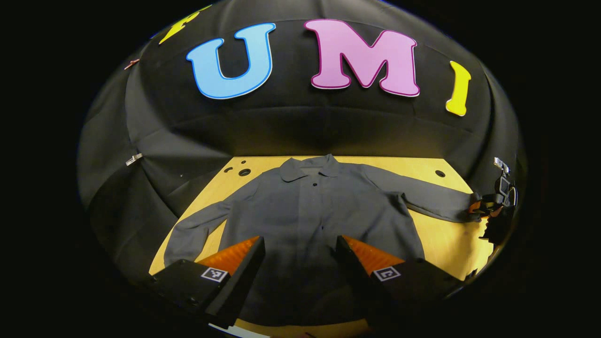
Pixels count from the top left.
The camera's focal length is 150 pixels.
Which one is less deep in the scene, the spot at (190,232) or the spot at (331,143)? Answer: The spot at (190,232).
How much distance separates the camera from the spot at (302,162)? Answer: 58.6 cm.
The spot at (271,212) closer than the spot at (380,148)? Answer: Yes.
Work out how far the spot at (338,80) is from the camera's viewpoint. Answer: 34.5 cm.
depth of the spot at (382,89) Answer: 34.0 cm.
